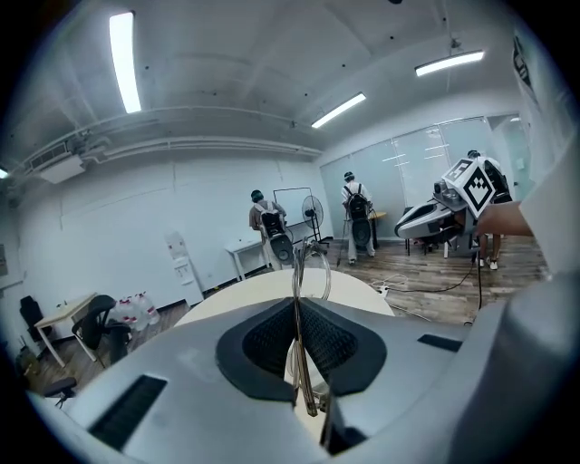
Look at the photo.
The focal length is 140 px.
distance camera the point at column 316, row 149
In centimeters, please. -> 337.4 cm.
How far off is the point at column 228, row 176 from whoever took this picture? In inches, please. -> 100.2 in.
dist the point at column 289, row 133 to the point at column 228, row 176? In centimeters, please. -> 210.9 cm.
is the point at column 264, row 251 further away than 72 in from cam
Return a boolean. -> True
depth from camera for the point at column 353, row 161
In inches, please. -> 120.9 in.
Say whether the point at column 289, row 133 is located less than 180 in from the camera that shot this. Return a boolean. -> True
